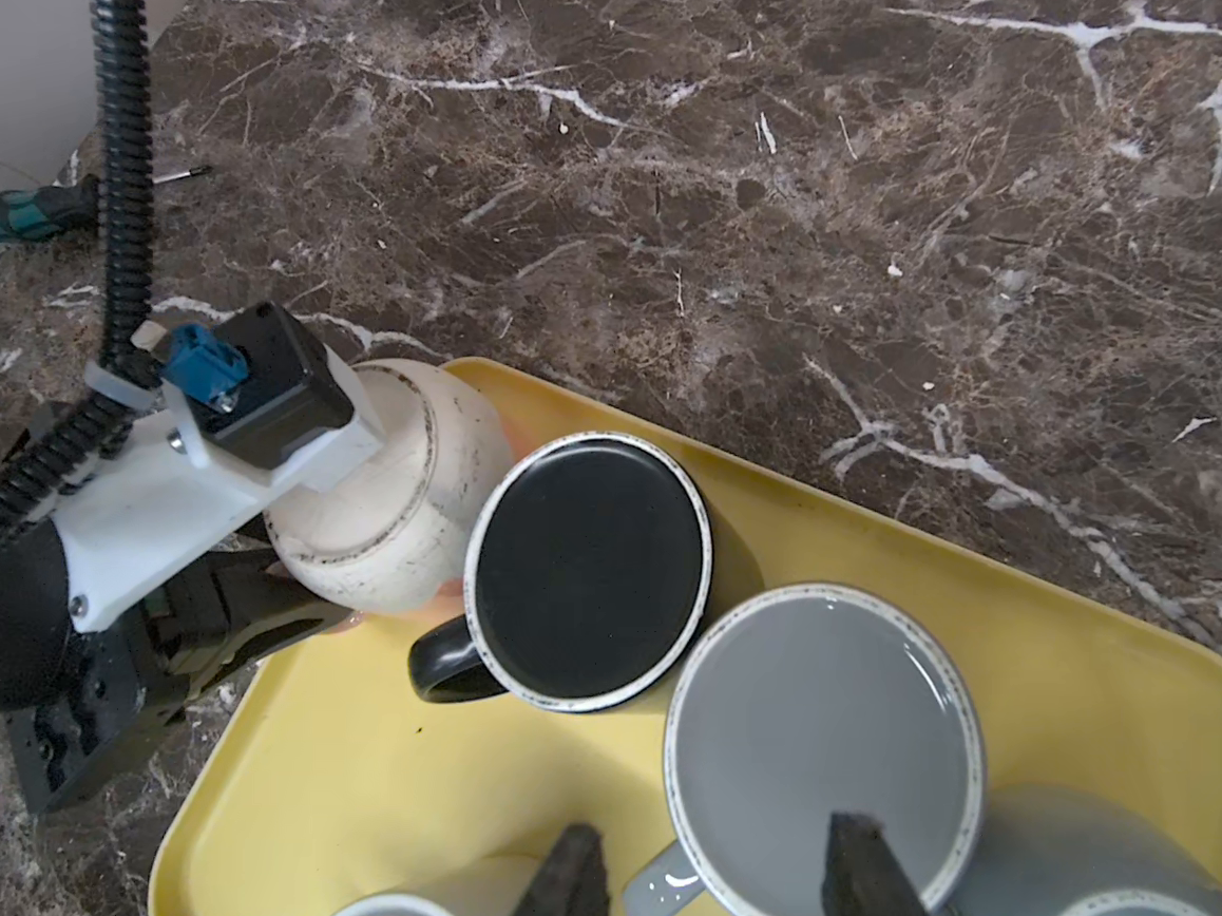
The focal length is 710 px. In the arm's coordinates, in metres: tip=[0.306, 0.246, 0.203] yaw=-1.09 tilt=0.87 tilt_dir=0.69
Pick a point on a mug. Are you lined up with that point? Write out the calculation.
Mug: pixel (819, 711)
Going straight down, the gripper lands at: (785, 810)
Error right in the picture ≈ 0.009 m
Error up in the picture ≈ 0.020 m
Picture right, in the arm's axes = (cos(yaw), sin(yaw)) = (cos(-1.09), sin(-1.09)) = (0.462, -0.887)
Picture up, in the arm's axes = (-sin(yaw), cos(yaw)) = (0.887, 0.462)
Move = error right * picture right + error up * picture up = 0.009 * (0.462, -0.887) + 0.020 * (0.887, 0.462) = (0.022, 0.001) m
Goal = tip + move = (0.306, 0.246) + (0.022, 0.001) = (0.328, 0.247) m
Distance to move = sqrt(0.022^2 + 0.001^2) = 0.022 m
Lined up (within 0.02 m)? 0.022 >= 0.02, so no
